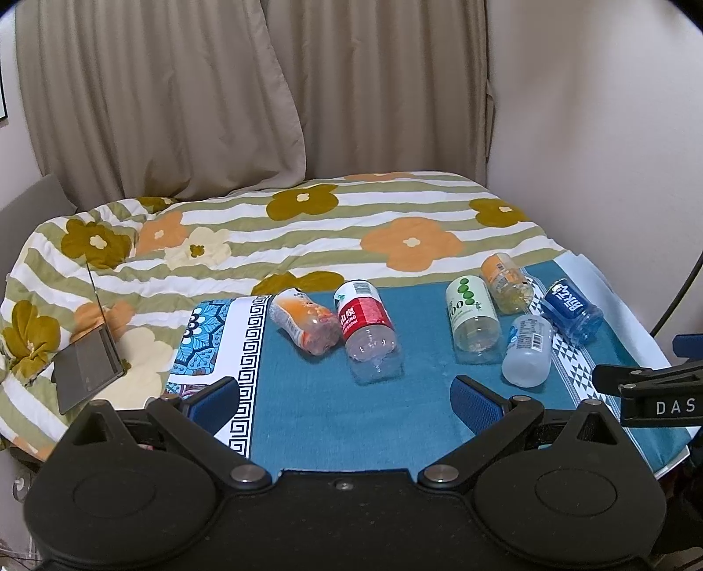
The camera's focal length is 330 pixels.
Quick one: depth of the spot at (x=439, y=167) in meters? Answer in JSON.
Answer:
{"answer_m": 1.502}
What's the depth of the spot at (x=108, y=359) in this frame in meters? Answer in JSON.
Answer:
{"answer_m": 0.661}
Range to the spot at (x=317, y=58) in meters? Answer in JSON.
Answer:
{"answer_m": 1.092}
camera to the spot at (x=186, y=186) distance pls
(in meters) Answer in JSON.
Answer:
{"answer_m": 1.444}
I need to know if the spot at (x=284, y=214) is closer than 2.4 meters to the camera. Answer in JSON.
Answer:
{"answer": true}
Give me the direct distance from the spot at (x=108, y=359) to the spot at (x=358, y=424). (in meters) Answer in JSON.
Answer:
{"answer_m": 0.686}
